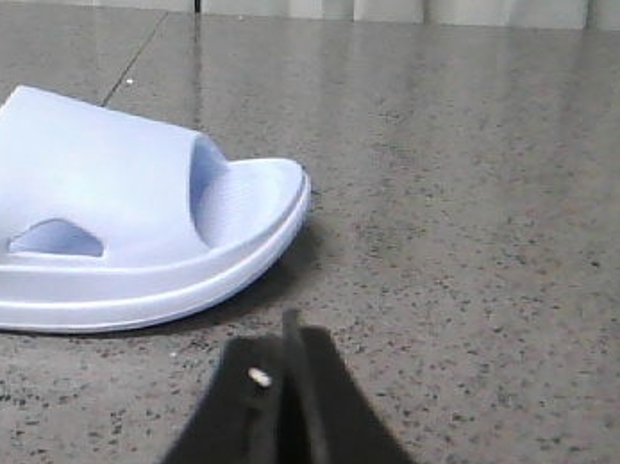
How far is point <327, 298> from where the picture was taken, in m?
0.328 m.
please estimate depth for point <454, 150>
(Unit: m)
0.472 m.
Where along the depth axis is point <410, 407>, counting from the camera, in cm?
27.4 cm.
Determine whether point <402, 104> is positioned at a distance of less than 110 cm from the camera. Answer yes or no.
Yes.
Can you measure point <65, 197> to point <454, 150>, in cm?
24.1 cm.
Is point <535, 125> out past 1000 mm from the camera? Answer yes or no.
No.
